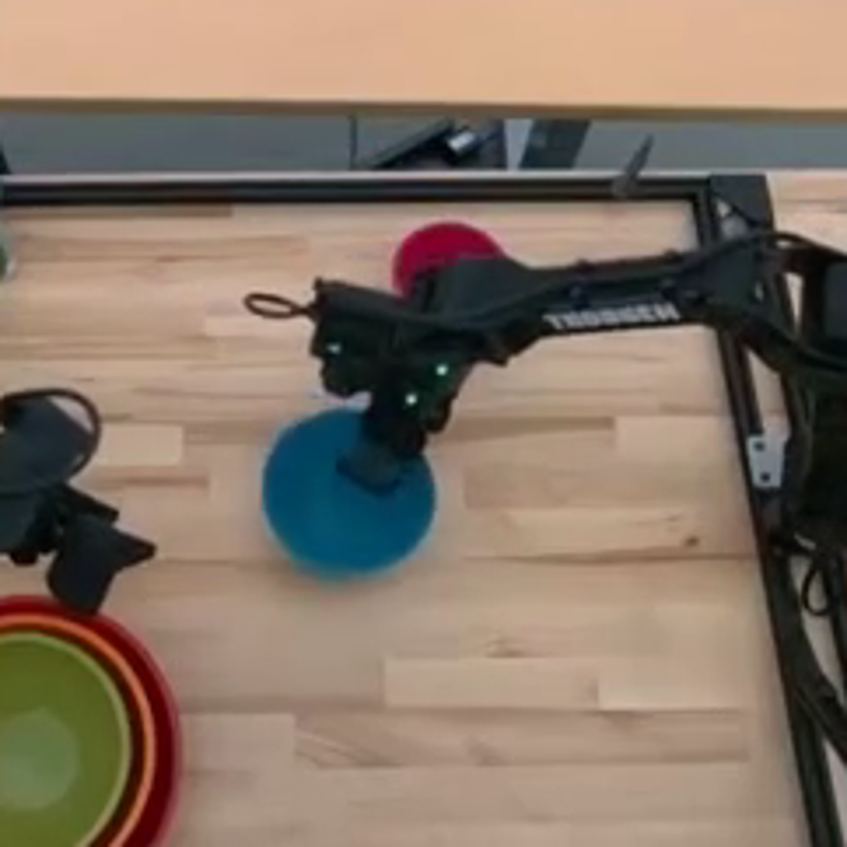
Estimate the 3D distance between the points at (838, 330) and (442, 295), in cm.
26.1
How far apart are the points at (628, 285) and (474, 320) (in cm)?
10.9
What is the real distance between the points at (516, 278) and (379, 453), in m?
0.213
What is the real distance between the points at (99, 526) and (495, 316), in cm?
30.8
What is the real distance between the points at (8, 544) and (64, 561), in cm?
4.9
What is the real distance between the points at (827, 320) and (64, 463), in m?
0.509
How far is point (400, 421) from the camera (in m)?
0.954
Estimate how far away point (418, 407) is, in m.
0.924
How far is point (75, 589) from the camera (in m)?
0.728
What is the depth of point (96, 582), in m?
0.732
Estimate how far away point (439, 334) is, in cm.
80.3
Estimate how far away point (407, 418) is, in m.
0.944
